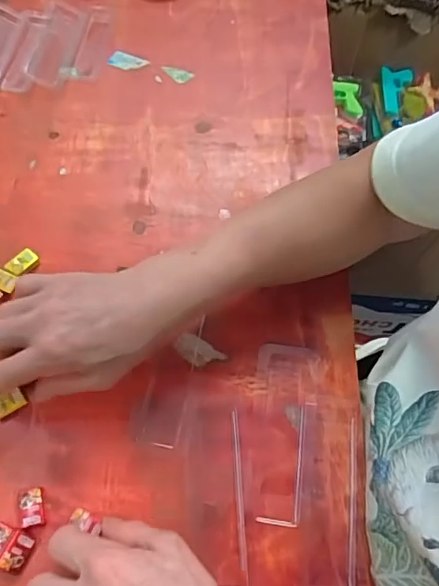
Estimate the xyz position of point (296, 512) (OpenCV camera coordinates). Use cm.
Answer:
(5.3, 15.5, 34.0)

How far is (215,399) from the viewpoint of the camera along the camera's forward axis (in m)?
0.38

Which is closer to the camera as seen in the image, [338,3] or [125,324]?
[125,324]

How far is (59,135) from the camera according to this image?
0.51 metres

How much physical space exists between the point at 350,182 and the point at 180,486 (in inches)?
9.84

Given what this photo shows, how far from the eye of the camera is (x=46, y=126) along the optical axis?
1.683ft

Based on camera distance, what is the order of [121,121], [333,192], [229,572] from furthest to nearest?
1. [121,121]
2. [333,192]
3. [229,572]

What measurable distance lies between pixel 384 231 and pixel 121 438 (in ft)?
0.84

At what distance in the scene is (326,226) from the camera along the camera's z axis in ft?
1.17

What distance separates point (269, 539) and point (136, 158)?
0.37 metres

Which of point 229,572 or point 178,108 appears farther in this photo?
point 178,108

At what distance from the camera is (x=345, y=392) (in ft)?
1.27

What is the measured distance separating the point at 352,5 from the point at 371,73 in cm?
13.1

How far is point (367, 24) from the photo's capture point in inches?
33.45

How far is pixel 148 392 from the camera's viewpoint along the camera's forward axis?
37.6cm

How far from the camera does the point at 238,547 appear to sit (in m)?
0.33

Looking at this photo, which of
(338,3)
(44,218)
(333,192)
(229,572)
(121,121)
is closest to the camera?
(229,572)

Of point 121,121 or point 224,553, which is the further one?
point 121,121

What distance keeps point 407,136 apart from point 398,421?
19.3cm

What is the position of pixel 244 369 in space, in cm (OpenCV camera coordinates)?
(1.9, 6.3, 39.3)

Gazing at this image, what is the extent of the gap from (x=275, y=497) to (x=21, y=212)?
33.8 centimetres

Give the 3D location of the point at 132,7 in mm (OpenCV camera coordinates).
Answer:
(-110, -352, 618)

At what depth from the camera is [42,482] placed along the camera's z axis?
1.129 ft
